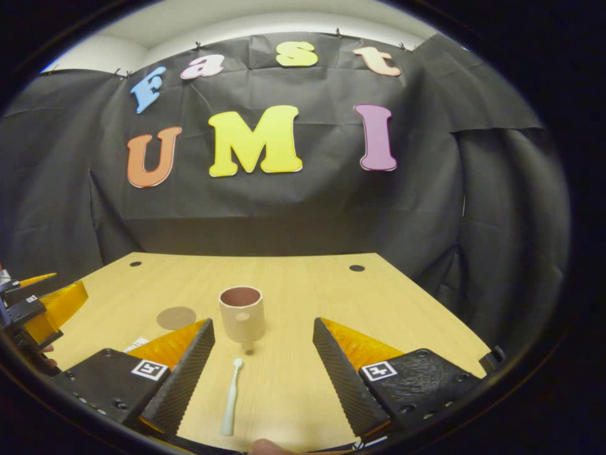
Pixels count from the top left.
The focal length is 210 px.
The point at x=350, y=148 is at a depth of 67.2 centimetres.
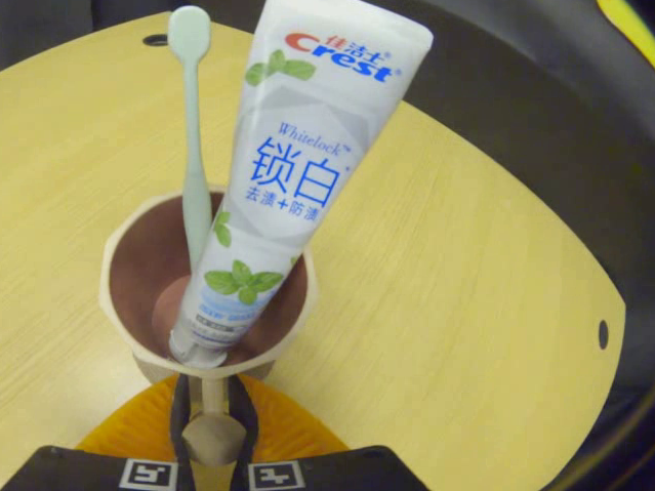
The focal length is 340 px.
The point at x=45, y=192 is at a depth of 20.9 centimetres.
